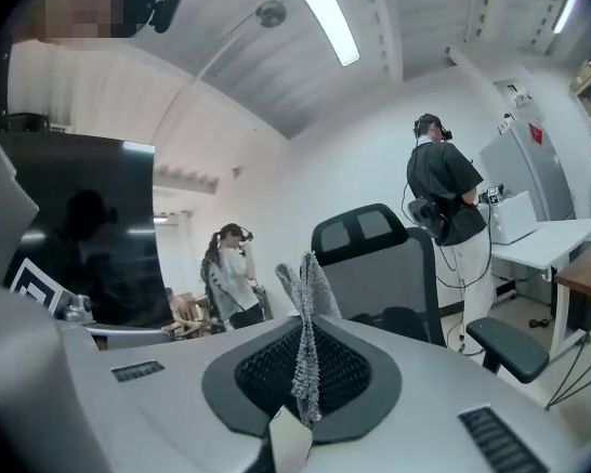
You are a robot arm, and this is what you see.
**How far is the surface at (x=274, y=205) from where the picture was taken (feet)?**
About 10.0 feet

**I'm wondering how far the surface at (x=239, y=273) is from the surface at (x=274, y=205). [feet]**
About 5.9 feet

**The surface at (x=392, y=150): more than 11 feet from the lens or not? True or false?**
False

